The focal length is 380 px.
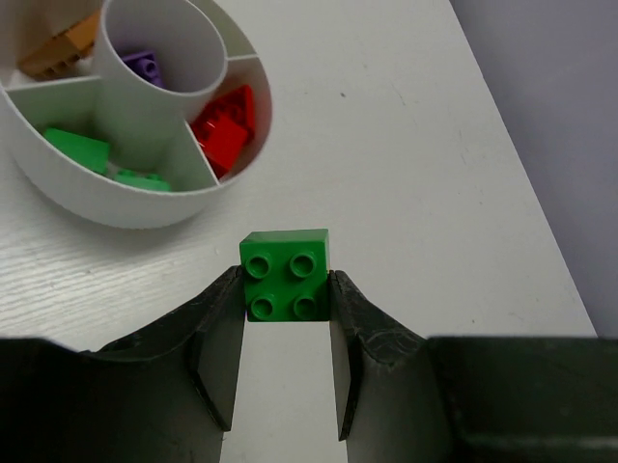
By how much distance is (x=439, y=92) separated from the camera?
0.573 m

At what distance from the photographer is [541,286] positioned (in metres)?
0.588

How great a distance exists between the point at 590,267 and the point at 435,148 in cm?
41.5

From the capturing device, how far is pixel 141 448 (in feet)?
0.198

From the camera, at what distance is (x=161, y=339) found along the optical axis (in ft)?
0.260

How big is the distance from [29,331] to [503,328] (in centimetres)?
51.5

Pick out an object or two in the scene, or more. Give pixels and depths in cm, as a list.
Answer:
- purple brick (145,66): 22.3 cm
- orange brick (58,48): 20.4 cm
- round white dish (126,214): 21.3 cm
- green four-stud brick (285,275): 13.8 cm

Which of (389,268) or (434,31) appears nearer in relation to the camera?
(389,268)

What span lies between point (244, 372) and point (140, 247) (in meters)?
0.121

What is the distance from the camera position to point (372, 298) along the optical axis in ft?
1.250

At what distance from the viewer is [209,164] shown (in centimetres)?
20.9

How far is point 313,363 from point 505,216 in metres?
0.425

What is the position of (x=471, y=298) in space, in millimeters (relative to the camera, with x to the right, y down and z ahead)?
(215, 80, 477)

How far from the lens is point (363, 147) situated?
43.7cm

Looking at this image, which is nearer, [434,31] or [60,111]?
[60,111]

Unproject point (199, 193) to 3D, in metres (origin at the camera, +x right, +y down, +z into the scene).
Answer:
(-0.055, -0.022, 0.203)

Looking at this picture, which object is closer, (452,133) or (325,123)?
(325,123)

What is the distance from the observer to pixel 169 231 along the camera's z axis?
0.930 feet
